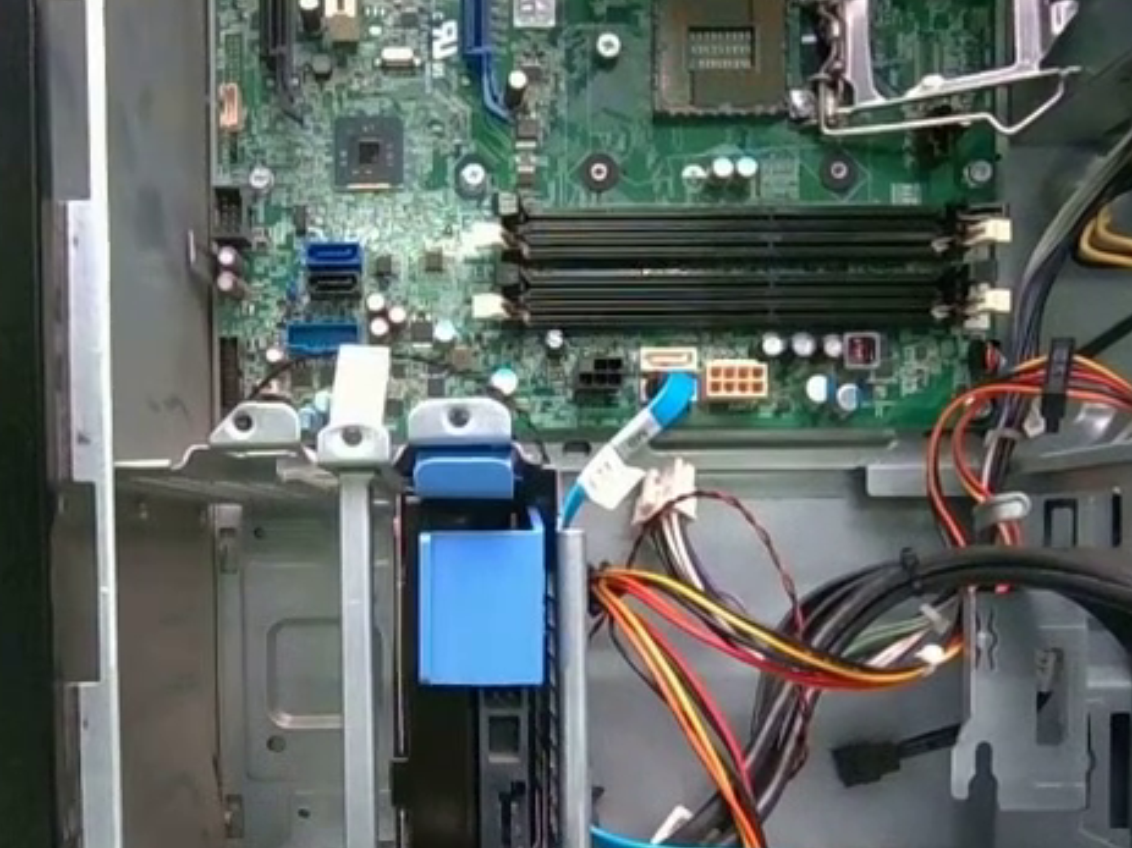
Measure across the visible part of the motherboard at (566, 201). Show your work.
Actual span ≈ 24.2 cm
Opposite edges: (216, 201), (993, 201)
Span in pixels = 993 - 216 = 777 px
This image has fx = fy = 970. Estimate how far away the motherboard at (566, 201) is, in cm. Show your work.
Depth = focal length × actual span / span in pixels = 970 × 24.2 / 777 = 30.2 cm
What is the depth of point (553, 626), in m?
0.174
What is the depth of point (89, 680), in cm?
15.4
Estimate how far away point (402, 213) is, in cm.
30.1
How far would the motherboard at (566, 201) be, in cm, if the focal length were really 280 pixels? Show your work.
Depth = focal length × actual span / span in pixels = 280 × 24.2 / 777 = 8.7 cm
